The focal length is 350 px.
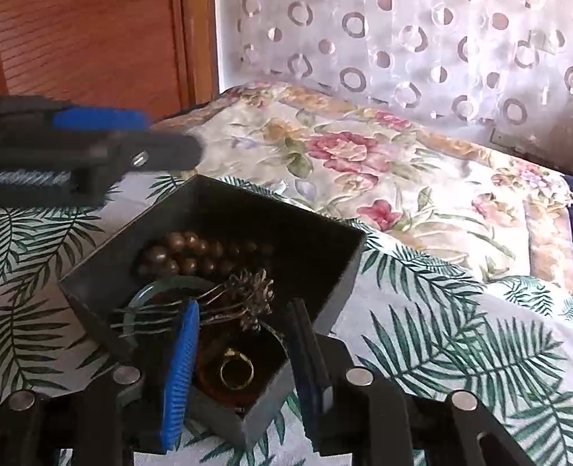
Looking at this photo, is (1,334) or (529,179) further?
(529,179)

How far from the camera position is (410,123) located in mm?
1214

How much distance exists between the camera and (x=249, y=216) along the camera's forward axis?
23.0 cm

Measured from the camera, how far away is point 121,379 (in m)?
0.071

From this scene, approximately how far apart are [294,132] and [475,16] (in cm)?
123.9

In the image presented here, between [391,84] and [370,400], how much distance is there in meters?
1.983

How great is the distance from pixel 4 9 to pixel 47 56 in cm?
19.4

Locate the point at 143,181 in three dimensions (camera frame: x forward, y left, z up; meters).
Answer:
(0.337, 0.146, 0.052)

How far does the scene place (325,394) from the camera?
0.076 metres

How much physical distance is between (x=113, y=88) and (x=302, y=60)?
4.227 feet

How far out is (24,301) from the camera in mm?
212

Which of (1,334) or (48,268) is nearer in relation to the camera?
(1,334)

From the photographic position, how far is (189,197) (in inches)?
9.34

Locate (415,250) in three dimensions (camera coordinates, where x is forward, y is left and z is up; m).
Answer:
(0.681, -0.263, -0.037)

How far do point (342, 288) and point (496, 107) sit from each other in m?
1.891

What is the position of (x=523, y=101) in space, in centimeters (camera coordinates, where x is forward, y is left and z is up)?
(145.1, -127.8, 66.5)

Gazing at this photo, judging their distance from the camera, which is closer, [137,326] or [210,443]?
[210,443]

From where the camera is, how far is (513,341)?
0.202 m

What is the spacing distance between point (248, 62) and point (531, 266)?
1972mm

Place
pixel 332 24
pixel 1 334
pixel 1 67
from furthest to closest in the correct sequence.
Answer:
pixel 332 24 → pixel 1 67 → pixel 1 334

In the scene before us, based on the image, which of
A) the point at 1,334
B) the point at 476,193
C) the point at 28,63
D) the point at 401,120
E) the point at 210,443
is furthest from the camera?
the point at 401,120

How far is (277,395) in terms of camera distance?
0.147 m

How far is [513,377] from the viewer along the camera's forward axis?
181mm
